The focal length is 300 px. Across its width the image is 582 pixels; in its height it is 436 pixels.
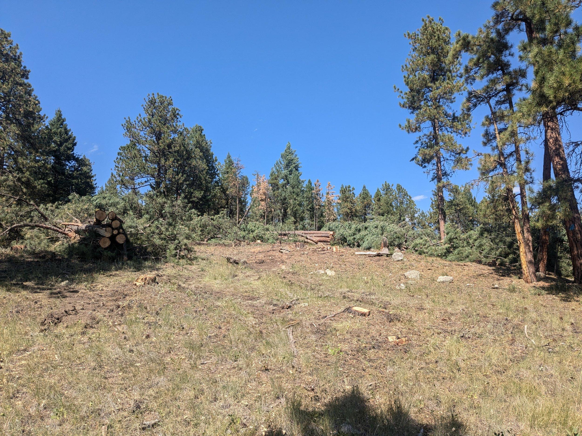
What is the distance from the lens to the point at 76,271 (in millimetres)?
8992

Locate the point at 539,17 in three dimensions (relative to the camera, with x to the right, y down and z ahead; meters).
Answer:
(6.97, -5.63, 8.52)

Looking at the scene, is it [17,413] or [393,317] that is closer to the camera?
[17,413]

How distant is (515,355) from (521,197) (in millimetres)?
6827

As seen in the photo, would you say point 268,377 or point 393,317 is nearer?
point 268,377

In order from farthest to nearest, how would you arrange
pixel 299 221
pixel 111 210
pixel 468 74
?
pixel 299 221
pixel 111 210
pixel 468 74

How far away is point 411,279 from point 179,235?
9183mm

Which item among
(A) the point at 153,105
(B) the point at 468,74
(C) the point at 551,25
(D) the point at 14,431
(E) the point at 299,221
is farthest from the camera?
(E) the point at 299,221

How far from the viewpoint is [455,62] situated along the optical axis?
58.3 feet

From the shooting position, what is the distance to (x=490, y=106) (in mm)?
10484

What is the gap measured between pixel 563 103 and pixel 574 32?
6.74ft

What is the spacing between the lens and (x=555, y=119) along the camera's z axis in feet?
29.7

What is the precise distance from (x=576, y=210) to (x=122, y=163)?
30.0m

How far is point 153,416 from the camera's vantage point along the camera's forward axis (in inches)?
127

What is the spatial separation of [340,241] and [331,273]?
1033cm

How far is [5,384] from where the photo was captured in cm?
370

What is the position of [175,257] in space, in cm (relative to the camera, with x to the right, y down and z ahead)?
(-464, 161, 1223)

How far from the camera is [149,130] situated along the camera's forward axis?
27.8 meters

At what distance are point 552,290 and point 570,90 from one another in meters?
5.51

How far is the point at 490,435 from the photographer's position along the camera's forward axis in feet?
9.81

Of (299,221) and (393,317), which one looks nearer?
(393,317)

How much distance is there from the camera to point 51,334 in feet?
16.7

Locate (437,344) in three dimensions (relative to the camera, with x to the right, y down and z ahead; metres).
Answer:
(2.39, 2.07, 4.96)
